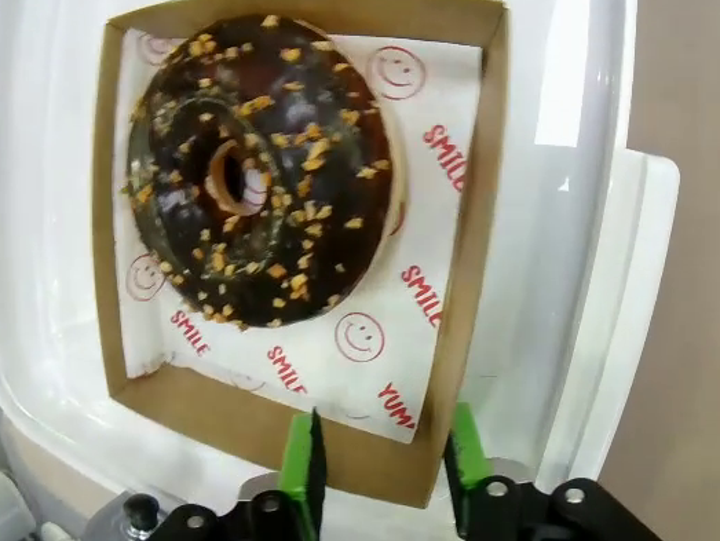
Estimate the camera's range to the chocolate nut donut at 259,168. In centimetres, please.
Answer:
About 12.6 cm
Find the distance between the spot at 164,413 and the camera. In centimetres, please.
Answer:
About 17.4 cm
Estimate the camera's range to the spot at 640,388. In centimetres, please.
Answer:
About 14.4 cm
Along the viewing direction, how far away is the spot at 192,30, in centimetres?
Answer:
About 14.3 cm
Compute the norm of the vector from the spot at 519,43 to the chocolate nut donut at 259,168. In centimetres, please.
Answer:
About 8.2 cm
How far does the camera sit from the spot at 265,167, in centimetres?
Answer:
About 12.3 cm
how far away is the spot at 701,347 from the camera in this shot
In centimetres, please.
Answer:
About 13.5 cm
